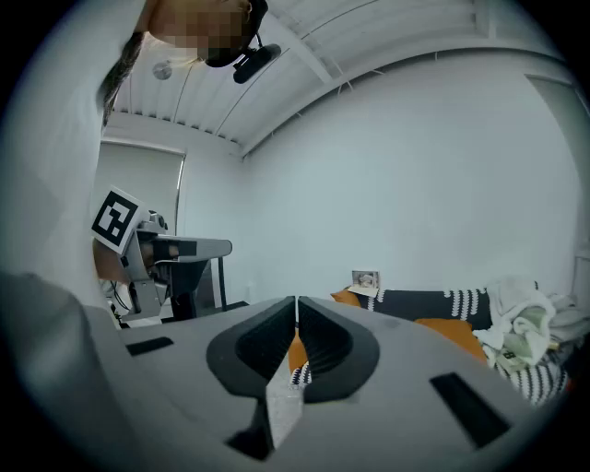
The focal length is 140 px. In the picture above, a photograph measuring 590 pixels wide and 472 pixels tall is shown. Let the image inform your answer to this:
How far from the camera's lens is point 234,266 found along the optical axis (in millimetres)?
2124

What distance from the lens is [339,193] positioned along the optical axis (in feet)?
3.979

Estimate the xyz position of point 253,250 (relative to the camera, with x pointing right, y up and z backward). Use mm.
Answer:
(-689, -282, -2146)

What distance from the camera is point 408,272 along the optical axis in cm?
81.5

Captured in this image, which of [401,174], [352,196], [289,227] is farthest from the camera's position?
[289,227]

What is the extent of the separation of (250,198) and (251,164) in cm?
68.0

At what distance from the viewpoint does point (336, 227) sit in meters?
1.230

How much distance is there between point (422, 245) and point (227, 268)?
240.0cm

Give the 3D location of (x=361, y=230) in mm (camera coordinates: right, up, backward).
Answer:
(533, 21, -1073)

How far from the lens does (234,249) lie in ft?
7.080

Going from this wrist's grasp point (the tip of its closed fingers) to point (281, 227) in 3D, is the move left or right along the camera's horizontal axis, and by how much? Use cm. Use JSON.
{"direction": "left", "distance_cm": 17.7}

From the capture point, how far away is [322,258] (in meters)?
1.314

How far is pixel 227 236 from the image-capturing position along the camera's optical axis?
211.1 centimetres

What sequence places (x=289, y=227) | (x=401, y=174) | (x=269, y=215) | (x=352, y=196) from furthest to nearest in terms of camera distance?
1. (x=269, y=215)
2. (x=289, y=227)
3. (x=352, y=196)
4. (x=401, y=174)

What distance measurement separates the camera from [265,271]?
6.258 ft

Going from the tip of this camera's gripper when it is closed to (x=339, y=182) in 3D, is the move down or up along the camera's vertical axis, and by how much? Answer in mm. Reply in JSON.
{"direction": "up", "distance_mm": 511}

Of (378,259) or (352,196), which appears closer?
(378,259)

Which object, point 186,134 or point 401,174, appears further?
point 186,134

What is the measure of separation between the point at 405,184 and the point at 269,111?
200.2 cm

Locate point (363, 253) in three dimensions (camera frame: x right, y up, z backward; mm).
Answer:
(542, -165, -1052)

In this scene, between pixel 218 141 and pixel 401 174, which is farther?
pixel 218 141

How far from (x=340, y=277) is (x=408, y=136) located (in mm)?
1316

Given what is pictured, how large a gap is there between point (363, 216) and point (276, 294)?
4.710 ft

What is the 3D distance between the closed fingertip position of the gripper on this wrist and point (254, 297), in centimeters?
230.5

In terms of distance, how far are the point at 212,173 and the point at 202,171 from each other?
17.0cm

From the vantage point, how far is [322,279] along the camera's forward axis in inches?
51.22

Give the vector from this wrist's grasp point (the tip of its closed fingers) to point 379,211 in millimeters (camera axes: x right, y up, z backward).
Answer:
(650, 216, -874)
